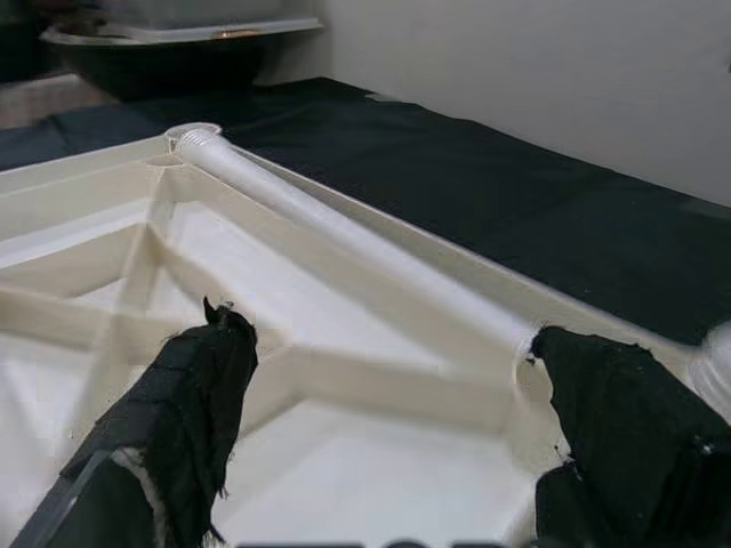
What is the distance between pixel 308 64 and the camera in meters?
0.831

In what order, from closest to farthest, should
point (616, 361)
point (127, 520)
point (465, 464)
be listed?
point (127, 520) < point (616, 361) < point (465, 464)

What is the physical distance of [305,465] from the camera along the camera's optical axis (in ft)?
0.670

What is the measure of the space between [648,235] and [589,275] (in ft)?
0.302

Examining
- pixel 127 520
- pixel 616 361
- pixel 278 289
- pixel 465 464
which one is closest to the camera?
pixel 127 520

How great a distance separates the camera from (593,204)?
1.381ft

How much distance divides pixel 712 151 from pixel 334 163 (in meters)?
0.364

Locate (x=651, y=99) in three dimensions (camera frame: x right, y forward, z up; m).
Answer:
(0.276, 0.467, 0.177)

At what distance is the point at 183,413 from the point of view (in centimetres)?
6.9

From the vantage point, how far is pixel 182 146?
0.431 meters

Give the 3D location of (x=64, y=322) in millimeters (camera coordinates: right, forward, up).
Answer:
(-169, 253, -25)

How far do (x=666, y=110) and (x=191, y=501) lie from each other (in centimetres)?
53.9

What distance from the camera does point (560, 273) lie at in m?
0.326

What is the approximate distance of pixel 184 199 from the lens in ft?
1.300

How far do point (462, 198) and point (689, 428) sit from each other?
0.378 metres

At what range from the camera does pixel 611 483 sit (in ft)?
0.251

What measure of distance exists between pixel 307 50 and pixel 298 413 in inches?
29.66

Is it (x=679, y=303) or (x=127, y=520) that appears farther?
(x=679, y=303)

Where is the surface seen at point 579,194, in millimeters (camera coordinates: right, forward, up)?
(192, 439, 77)

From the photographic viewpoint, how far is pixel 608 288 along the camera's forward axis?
1.029 feet

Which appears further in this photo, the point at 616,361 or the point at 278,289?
the point at 278,289

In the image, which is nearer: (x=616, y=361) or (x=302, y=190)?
(x=616, y=361)

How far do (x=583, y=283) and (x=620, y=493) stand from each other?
264 millimetres
